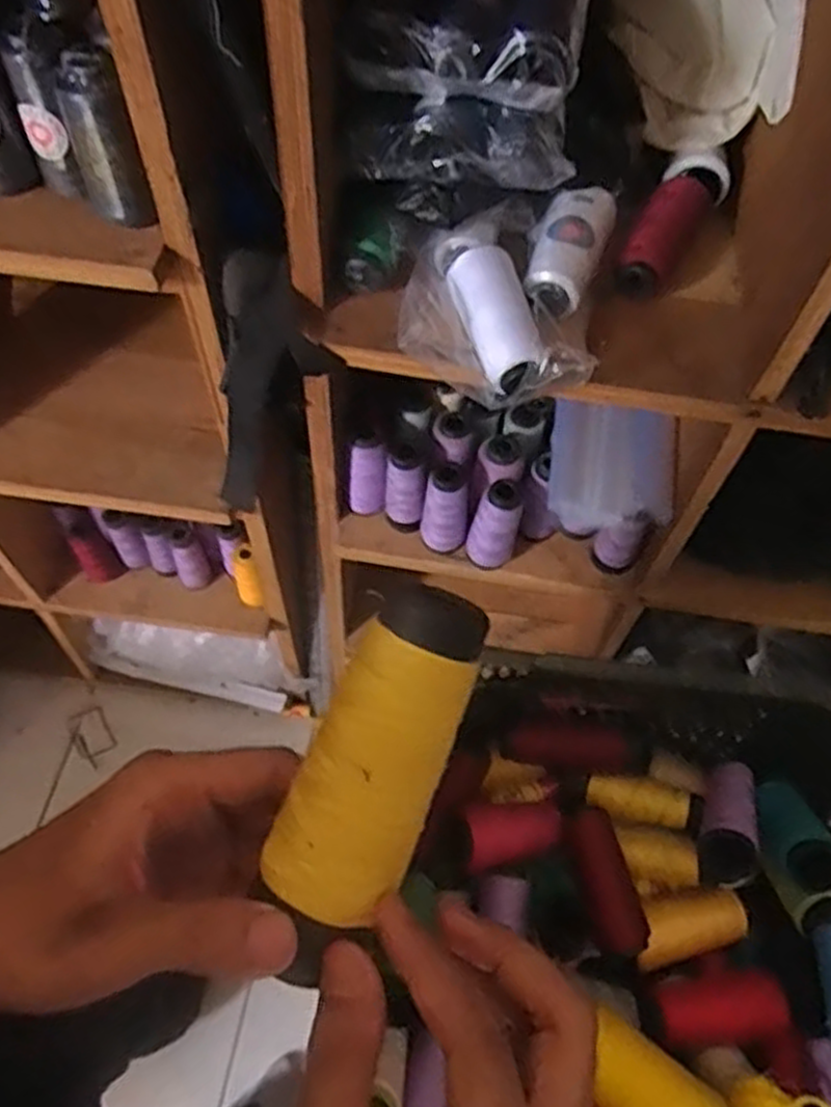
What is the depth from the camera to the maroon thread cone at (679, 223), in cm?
63.9
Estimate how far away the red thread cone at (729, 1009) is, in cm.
63.3
